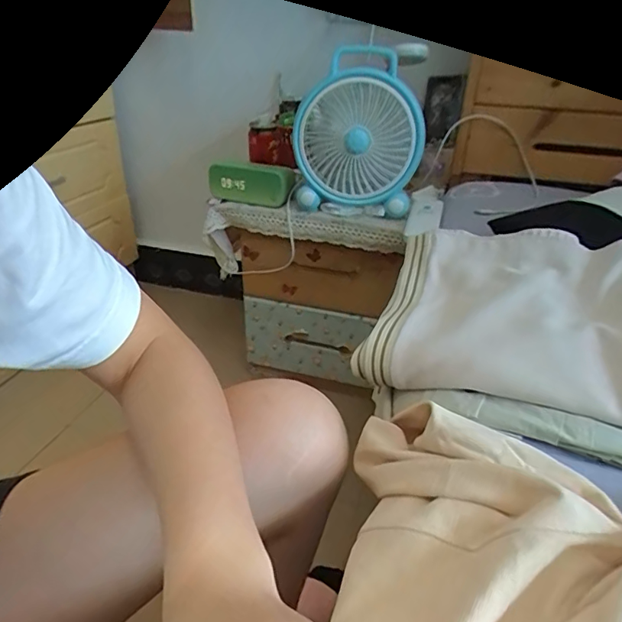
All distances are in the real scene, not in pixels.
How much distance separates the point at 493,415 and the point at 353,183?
507 millimetres

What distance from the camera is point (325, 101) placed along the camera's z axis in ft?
2.537

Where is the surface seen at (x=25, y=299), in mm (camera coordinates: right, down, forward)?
(-161, -7, 266)

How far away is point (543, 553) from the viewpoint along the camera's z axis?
25.3cm

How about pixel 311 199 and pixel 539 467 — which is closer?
pixel 539 467

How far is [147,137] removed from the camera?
131.4 cm

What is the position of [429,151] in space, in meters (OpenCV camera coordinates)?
(0.223, -0.299, 0.890)

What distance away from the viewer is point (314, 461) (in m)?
0.333

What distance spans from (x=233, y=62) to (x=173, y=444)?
3.646 feet

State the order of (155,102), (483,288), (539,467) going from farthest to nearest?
(155,102), (483,288), (539,467)

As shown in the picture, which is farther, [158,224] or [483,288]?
[158,224]

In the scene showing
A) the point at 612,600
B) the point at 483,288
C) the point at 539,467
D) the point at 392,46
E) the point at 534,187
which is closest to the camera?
the point at 612,600

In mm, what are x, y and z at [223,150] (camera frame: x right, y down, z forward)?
(-222, -407, 1203)

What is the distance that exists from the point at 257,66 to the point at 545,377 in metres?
1.002

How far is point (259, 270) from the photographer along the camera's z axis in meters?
0.911

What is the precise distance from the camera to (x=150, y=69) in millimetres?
1269

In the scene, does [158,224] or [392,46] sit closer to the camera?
[392,46]

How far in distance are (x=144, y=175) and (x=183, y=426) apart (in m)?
1.228

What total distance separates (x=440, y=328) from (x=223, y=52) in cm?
103.2

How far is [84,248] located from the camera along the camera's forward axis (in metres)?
0.300

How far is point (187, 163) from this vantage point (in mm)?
1286

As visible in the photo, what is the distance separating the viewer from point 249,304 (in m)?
0.989

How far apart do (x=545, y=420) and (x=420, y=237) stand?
254 mm
